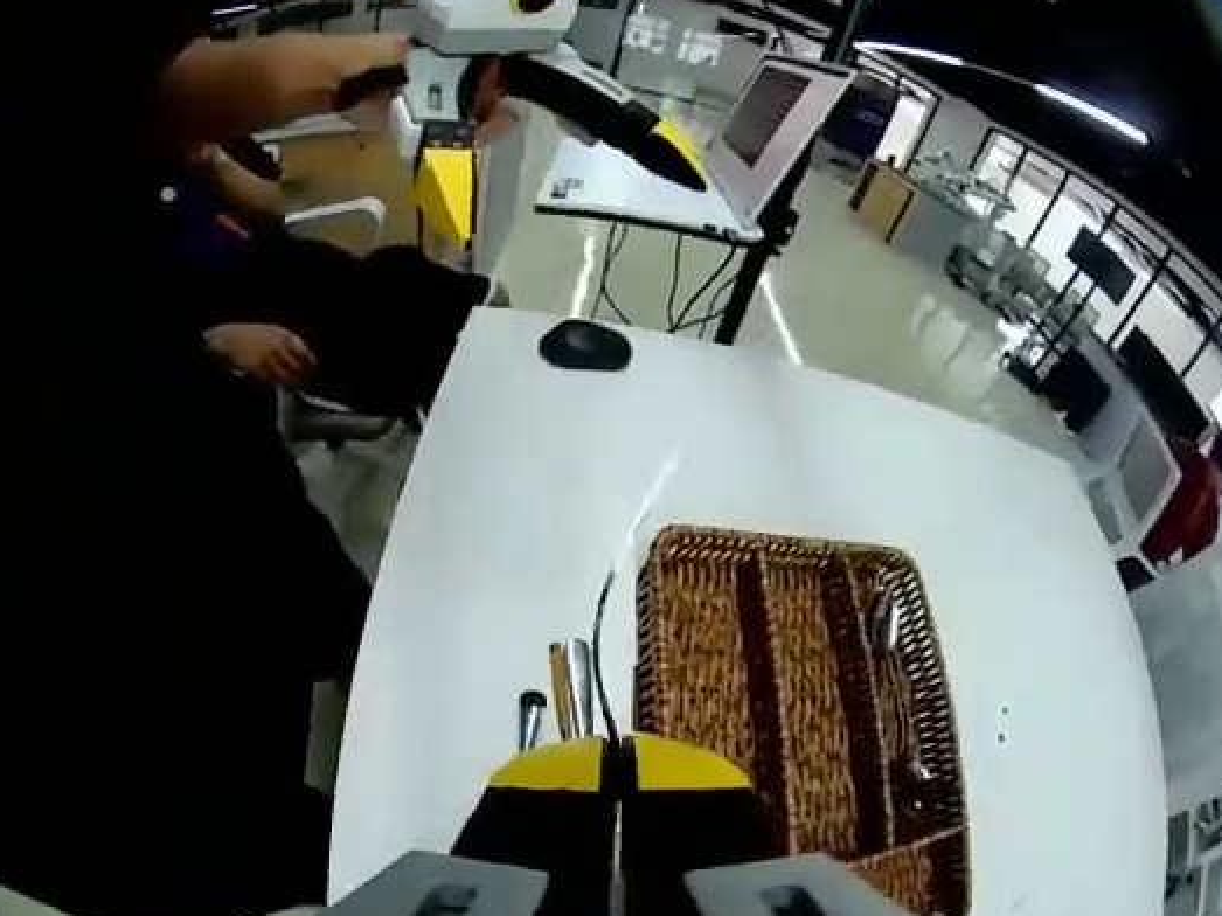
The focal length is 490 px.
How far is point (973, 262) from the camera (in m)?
3.91
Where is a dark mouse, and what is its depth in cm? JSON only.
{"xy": [585, 344], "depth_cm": 51.4}
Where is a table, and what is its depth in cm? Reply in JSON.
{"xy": [772, 463], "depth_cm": 50.3}
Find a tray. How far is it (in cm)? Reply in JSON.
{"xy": [800, 702], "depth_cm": 35.0}
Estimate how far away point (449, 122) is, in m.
0.17
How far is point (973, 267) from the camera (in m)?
3.93
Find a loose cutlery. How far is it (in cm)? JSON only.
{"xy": [566, 697], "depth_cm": 32.9}
